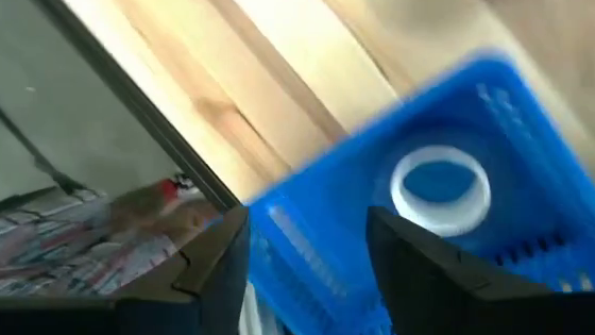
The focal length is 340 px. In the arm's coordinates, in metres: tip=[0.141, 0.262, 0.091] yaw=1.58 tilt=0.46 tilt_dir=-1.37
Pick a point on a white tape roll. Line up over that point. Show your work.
White tape roll: pixel (440, 189)
Where the gripper would land: (382, 118)
Gap right in the picture ≈ 0.038 m
Gap up in the picture ≈ -0.033 m
Picture right, in the arm's axes = (cos(yaw), sin(yaw)) = (cos(1.58), sin(1.58)) = (-0.009, 1.000)
Picture up, in the arm's axes = (-sin(yaw), cos(yaw)) = (-1.000, -0.009)
Move = gap right · picture right + gap up · picture up = 0.038 · (-0.009, 1.000) + (-0.033) · (-1.000, -0.009) = (0.033, 0.038) m
New position = tip + move = (0.141, 0.262) + (0.033, 0.038) = (0.174, 0.300) m
Length of the move = √(0.033² + 0.038²) = 0.050 m
Already lined up (within 0.02 m)? 0.050 ≥ 0.02, so no
